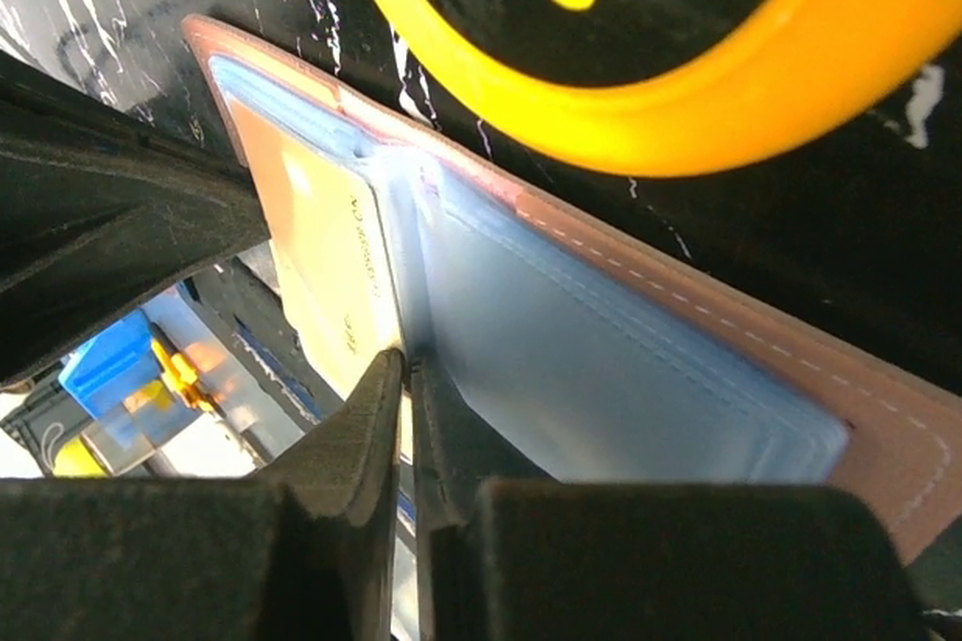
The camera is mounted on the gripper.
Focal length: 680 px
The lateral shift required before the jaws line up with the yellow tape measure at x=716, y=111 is 2.1 centimetres to the right.
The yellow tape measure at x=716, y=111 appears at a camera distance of 4.3 centimetres.
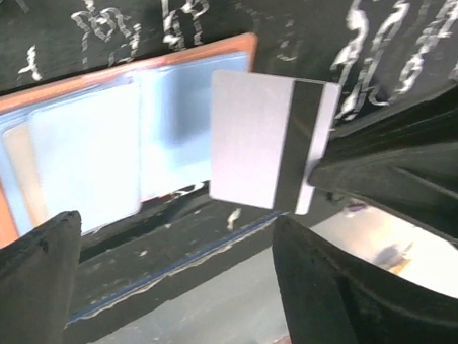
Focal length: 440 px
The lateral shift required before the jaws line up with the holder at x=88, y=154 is 4.4 centimetres to the left.
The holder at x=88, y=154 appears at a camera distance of 22.2 centimetres.
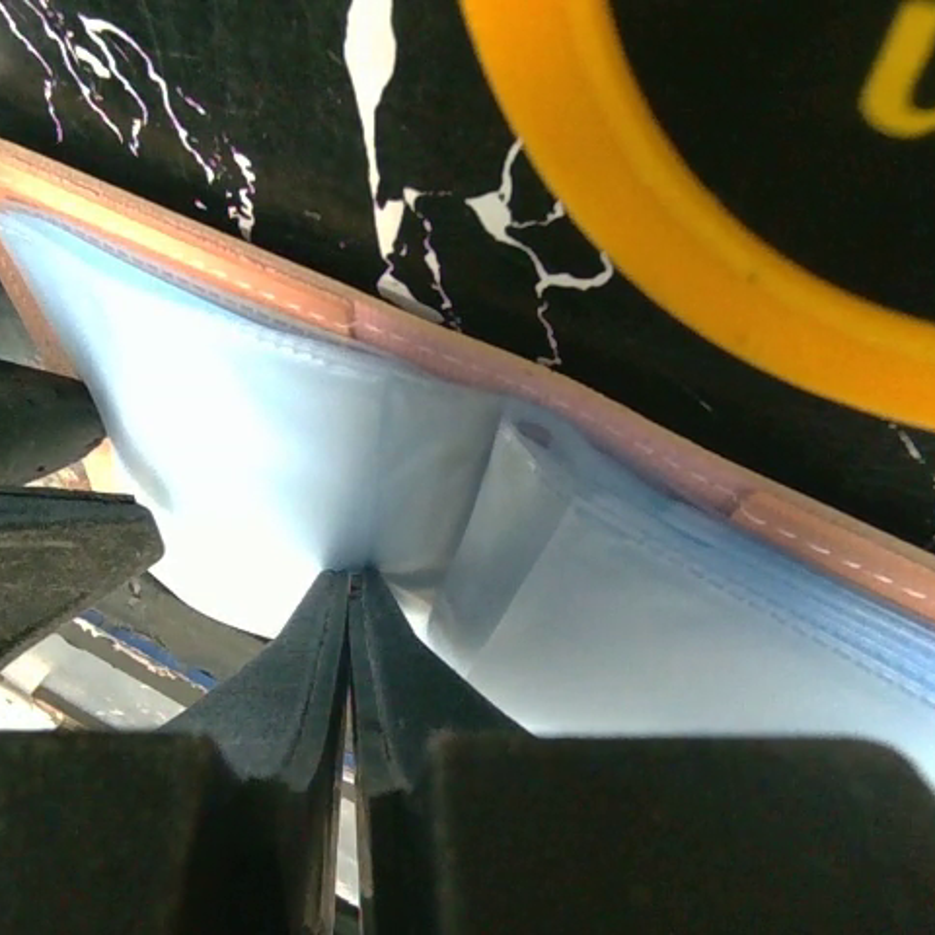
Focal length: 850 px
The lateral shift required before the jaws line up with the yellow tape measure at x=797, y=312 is 2.4 centimetres to the right.
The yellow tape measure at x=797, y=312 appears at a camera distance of 4.3 centimetres.
